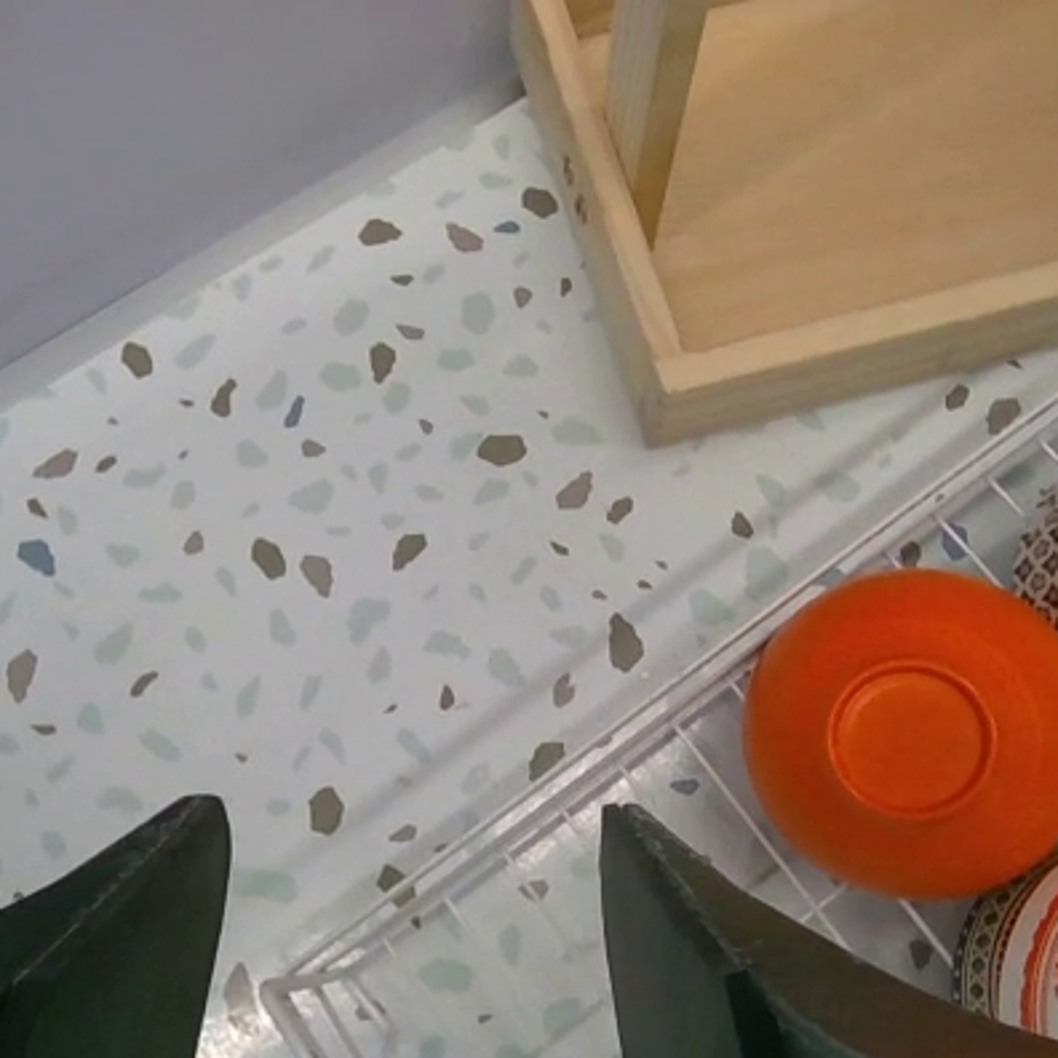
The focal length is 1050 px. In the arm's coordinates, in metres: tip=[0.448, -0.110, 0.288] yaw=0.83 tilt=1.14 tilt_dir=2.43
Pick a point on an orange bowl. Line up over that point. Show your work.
Orange bowl: at (923, 720)
Where the gripper would land: (489, 913)
Offset right in the image ~ 0.134 m
Offset up in the image ~ 0.049 m
Image right, in the arm's axes = (cos(yaw), sin(yaw)) = (cos(0.83), sin(0.83)) = (0.675, 0.738)
Image up, in the arm's axes = (-sin(yaw), cos(yaw)) = (-0.738, 0.675)
Move = offset right * image right + offset up * image up = 0.134 * (0.675, 0.738) + 0.049 * (-0.738, 0.675) = (0.054, 0.132) m
Target = tip + move = (0.448, -0.110) + (0.054, 0.132) = (0.502, 0.022) m
Distance to move = sqrt(0.054**2 + 0.132**2) = 0.143 m
Lined up to begin with (within 0.02 m)? 0.143 >= 0.02, so no
